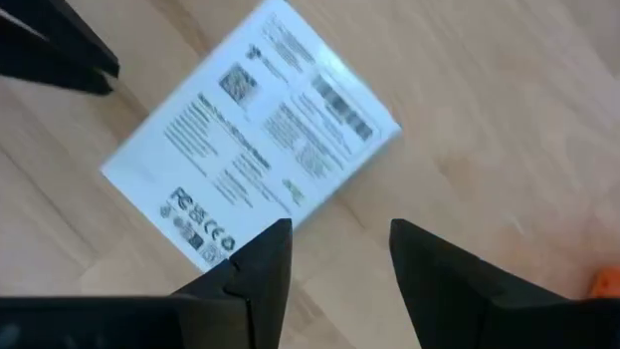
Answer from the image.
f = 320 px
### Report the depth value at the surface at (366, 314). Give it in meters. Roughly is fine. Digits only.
0.17

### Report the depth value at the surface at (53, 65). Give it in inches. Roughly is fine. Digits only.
4

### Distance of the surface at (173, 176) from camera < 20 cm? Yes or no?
Yes.

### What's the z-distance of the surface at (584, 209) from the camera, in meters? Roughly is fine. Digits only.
0.16

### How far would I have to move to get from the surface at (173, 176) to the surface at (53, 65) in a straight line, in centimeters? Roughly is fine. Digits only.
6

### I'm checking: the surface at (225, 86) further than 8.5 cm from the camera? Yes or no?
Yes.

